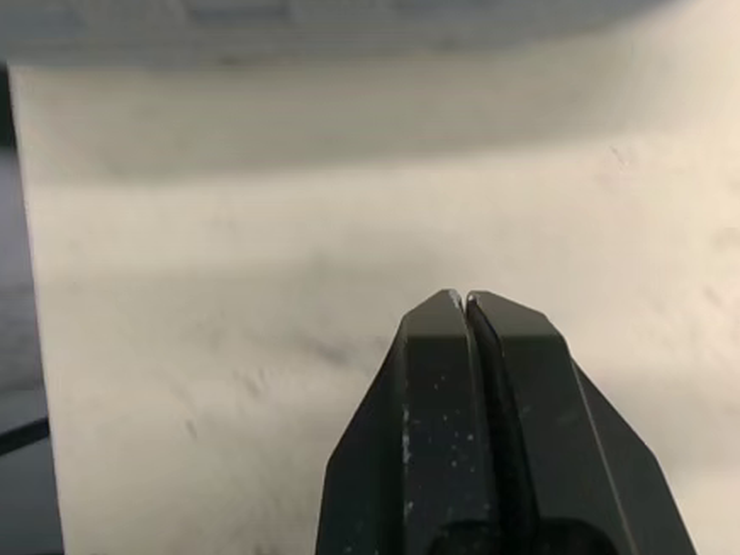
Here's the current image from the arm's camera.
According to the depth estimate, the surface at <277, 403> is 121 millimeters from the camera.
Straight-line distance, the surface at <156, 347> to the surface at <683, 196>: 100 millimeters.
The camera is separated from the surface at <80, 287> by 119 millimeters.
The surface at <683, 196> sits 121 millimeters from the camera.
